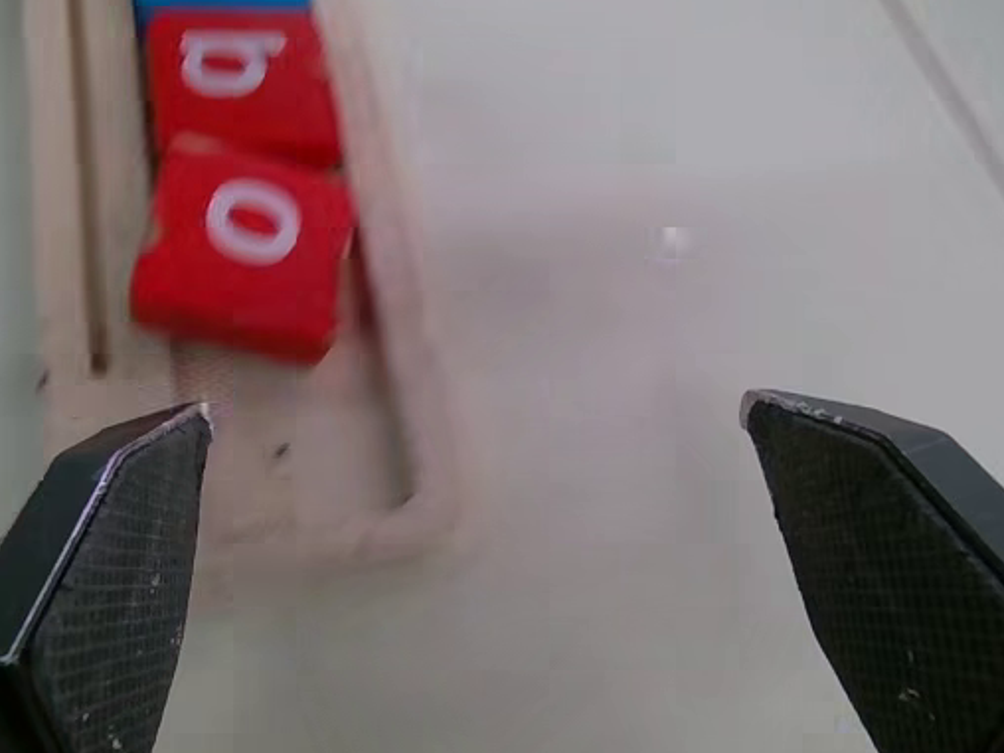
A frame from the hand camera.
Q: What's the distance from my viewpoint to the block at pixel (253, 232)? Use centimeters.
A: I'd estimate 11.4 centimeters.
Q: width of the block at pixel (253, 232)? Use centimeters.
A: My estimate is 2.6 centimeters.
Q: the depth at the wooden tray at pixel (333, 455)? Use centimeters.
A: Depth: 11.3 centimeters.
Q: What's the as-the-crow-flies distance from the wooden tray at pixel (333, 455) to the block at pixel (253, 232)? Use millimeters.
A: Close to 35 millimeters.
